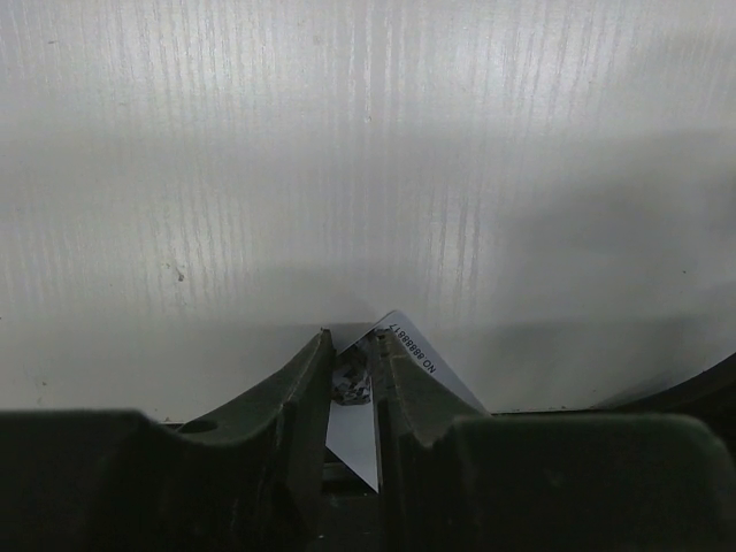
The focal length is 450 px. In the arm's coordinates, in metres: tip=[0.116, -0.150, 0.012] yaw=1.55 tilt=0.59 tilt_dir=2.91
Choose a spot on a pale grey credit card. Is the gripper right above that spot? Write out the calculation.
Pale grey credit card: pixel (351, 437)
Spot straight below the gripper: (350, 334)
Error right in the image ≈ -0.001 m
Error up in the image ≈ -0.041 m
Image right, in the arm's axes = (cos(yaw), sin(yaw)) = (cos(1.55), sin(1.55)) = (0.021, 1.000)
Image up, in the arm's axes = (-sin(yaw), cos(yaw)) = (-1.000, 0.021)
Move = error right × image right + error up × image up = -0.001 × (0.021, 1.000) + (-0.041) × (-1.000, 0.021) = (0.041, -0.002) m
Target = tip + move = (0.116, -0.150) + (0.041, -0.002) = (0.157, -0.152) m
Length of the move = √(0.041² + (-0.002)²) = 0.041 m
Lined up (within 0.02 m)? 0.041 ≥ 0.02, so no
